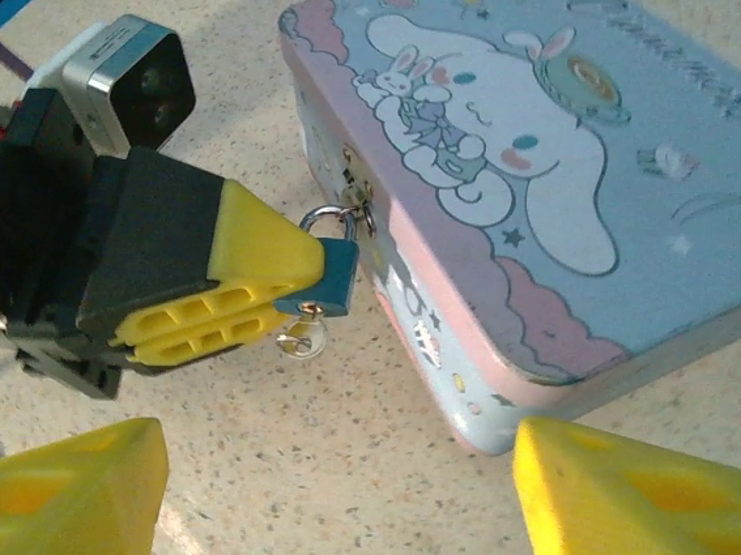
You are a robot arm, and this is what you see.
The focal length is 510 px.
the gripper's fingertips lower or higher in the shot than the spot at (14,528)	higher
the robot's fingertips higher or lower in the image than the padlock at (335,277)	lower
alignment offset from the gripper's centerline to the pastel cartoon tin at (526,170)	right 56 mm; up 27 mm
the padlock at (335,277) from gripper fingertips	76 mm
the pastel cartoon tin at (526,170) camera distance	152 mm
